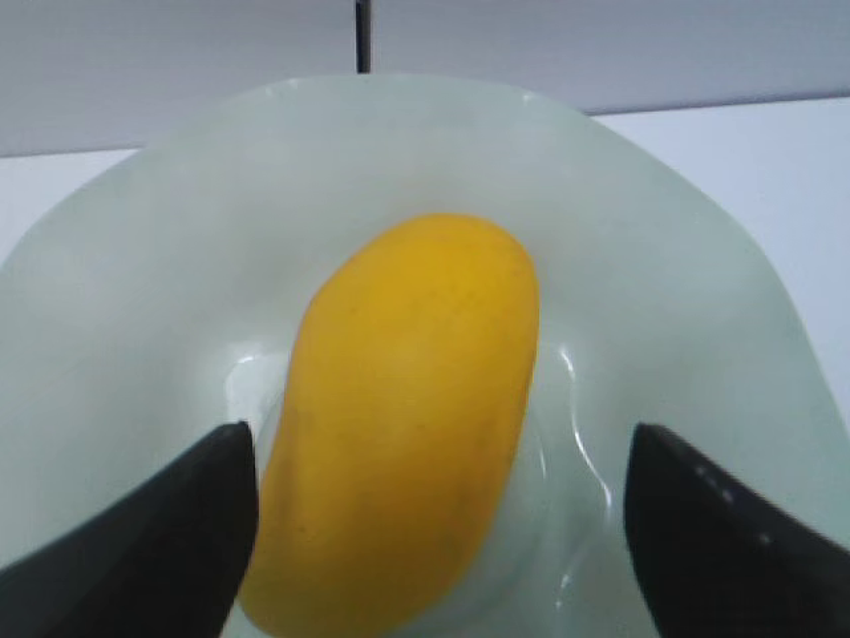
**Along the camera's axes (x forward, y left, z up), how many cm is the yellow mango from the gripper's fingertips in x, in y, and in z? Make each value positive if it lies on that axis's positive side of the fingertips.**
3.6, 0.5, 1.0

